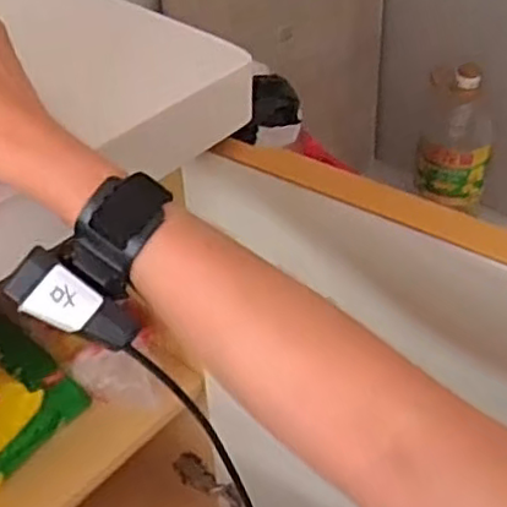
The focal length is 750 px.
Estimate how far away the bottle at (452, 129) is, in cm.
156.7
